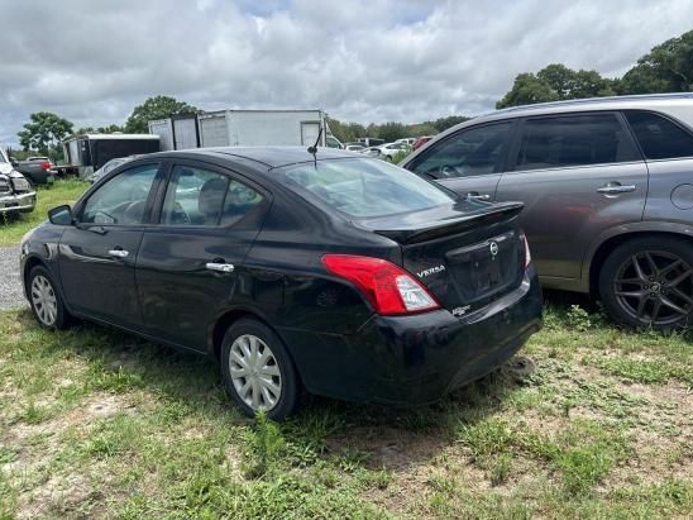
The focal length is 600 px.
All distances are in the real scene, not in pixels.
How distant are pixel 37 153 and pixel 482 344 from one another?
81.3m

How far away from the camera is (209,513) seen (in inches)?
103

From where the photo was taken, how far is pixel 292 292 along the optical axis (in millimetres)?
3088

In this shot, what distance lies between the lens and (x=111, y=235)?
14.0 ft

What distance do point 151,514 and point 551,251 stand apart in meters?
3.55

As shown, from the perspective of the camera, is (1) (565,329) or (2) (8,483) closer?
(2) (8,483)

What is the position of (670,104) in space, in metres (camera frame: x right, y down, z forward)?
(2.41, -1.16, 4.55)

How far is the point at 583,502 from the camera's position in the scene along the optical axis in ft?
8.55

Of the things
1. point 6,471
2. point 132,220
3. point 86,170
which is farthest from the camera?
point 86,170

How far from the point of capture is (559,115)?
5059 millimetres

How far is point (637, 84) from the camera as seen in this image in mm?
72658

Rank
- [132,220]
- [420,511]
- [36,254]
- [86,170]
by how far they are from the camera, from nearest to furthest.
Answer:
[420,511]
[132,220]
[36,254]
[86,170]

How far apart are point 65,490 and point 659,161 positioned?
439 cm

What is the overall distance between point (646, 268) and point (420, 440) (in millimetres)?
2412

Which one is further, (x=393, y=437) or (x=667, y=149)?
(x=667, y=149)

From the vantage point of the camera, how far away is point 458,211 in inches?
138

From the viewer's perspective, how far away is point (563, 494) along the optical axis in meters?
2.68

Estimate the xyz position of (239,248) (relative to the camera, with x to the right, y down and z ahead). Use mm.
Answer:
(-609, -65, 3395)

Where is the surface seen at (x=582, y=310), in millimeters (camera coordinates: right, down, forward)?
(1854, 398, 4789)

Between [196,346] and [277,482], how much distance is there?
1.21m

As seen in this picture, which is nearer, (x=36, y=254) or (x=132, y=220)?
(x=132, y=220)

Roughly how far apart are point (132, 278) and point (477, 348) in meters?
2.36

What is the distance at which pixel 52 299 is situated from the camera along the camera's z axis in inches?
199
